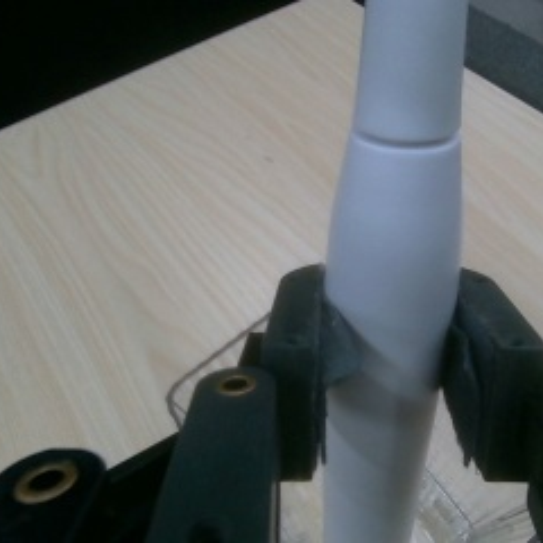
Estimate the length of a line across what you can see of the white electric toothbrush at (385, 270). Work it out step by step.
Physical size ≈ 2.3 cm
Edge pixels: (326, 269), (457, 273)
Apparent size = sqrt((457 - 326)^2 + (273 - 269)^2) = 131 px
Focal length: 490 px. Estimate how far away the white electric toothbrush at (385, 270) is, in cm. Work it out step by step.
Depth = focal length * physical size / apparent size = 490 * 2.3 / 131 = 8.6 cm
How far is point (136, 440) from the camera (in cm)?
27.1
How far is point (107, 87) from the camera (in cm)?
45.4
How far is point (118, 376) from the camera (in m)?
0.29
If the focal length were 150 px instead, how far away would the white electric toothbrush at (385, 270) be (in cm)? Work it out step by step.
Depth = focal length * physical size / apparent size = 150 * 2.3 / 131 = 2.6 cm
